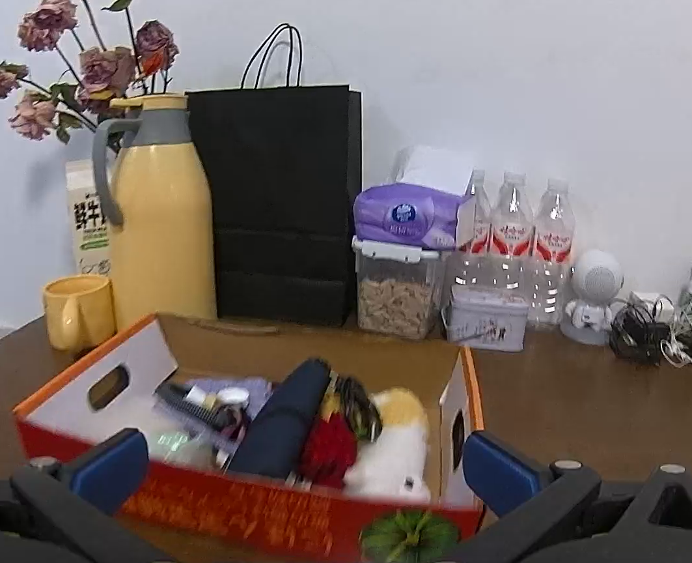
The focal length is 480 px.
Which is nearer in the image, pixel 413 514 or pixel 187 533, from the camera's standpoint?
pixel 413 514

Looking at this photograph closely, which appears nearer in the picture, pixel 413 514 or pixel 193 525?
pixel 413 514

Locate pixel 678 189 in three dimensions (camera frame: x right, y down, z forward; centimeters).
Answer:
(52.9, -15.4, 62.8)

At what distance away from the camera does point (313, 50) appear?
68.7 cm

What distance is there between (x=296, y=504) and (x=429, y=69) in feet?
2.04

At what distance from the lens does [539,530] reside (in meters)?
0.07

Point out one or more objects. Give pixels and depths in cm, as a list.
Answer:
- tin [485, 318]: 61.2 cm
- folded dark blue umbrella [287, 422]: 31.0 cm
- open red-and-orange cardboard box [241, 507]: 26.1 cm
- white-and-yellow plush [394, 448]: 32.4 cm
- snack container [398, 285]: 62.3 cm
- black comb [193, 403]: 36.0 cm

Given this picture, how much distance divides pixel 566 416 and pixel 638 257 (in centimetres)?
36.3

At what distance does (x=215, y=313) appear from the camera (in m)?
0.64

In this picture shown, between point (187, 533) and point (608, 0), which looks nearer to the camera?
point (187, 533)

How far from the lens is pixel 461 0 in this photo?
0.62 metres

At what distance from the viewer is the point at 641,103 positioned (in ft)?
1.99

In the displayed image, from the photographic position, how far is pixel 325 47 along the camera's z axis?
683 mm

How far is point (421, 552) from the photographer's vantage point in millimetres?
252

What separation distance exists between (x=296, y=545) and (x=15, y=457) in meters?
0.27

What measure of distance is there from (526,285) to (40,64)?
987 millimetres

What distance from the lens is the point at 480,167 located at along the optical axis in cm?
69.0

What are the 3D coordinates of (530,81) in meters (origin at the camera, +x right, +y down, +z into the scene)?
(0.276, -0.297, 0.639)
